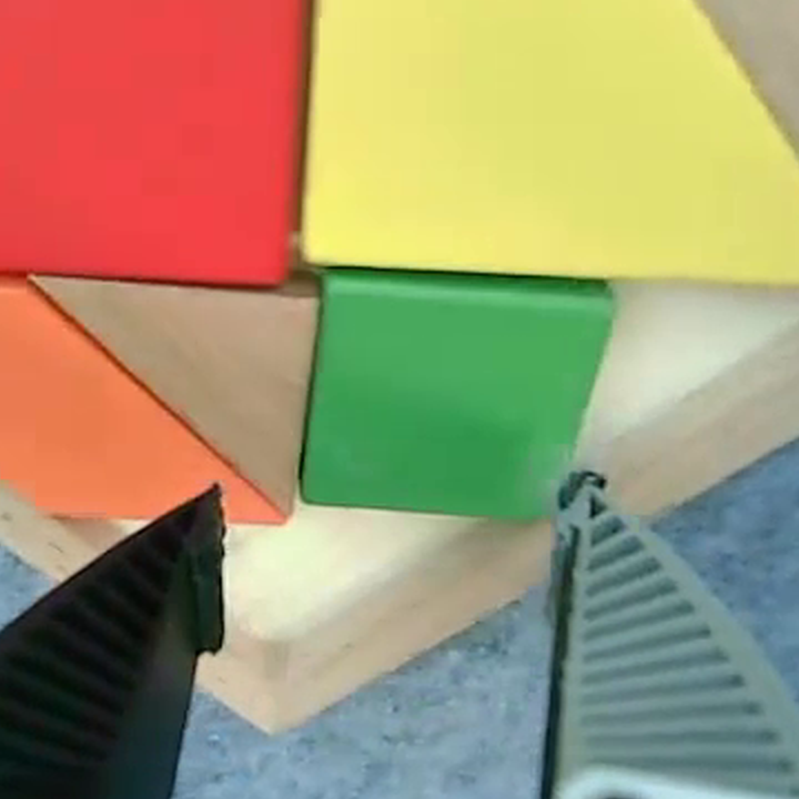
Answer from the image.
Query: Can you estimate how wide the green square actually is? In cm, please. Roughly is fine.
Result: 4 cm
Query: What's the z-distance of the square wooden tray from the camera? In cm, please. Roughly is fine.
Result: 16 cm
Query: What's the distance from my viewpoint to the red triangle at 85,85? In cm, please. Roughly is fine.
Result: 11 cm
